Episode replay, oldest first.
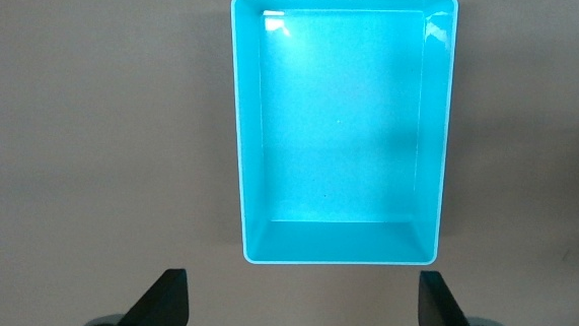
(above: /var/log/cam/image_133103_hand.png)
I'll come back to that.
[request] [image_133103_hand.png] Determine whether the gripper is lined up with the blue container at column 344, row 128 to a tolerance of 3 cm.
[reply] no
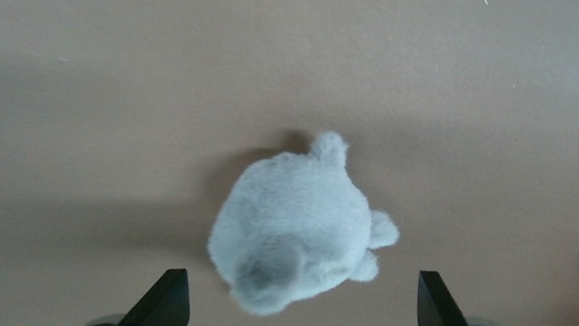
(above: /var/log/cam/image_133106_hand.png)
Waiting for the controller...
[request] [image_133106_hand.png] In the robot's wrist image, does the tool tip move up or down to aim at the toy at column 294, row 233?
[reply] up
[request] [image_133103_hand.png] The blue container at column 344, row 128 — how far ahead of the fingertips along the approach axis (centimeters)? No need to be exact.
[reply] 39 cm
